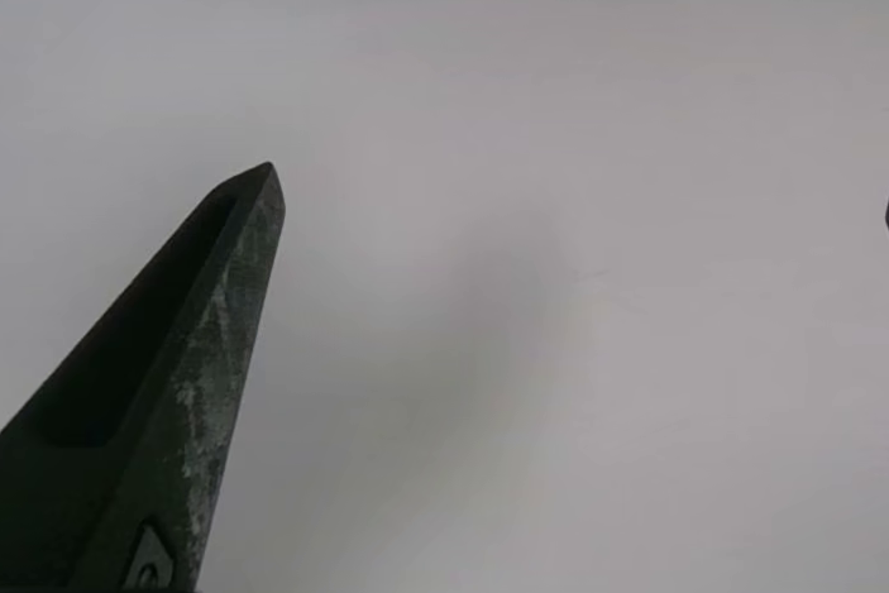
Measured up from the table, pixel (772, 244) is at 0.0 cm.
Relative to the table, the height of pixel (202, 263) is 19.0 cm.
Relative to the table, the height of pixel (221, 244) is 18.7 cm.
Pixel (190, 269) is 19.1 cm above the table.
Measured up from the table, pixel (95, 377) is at 20.3 cm.
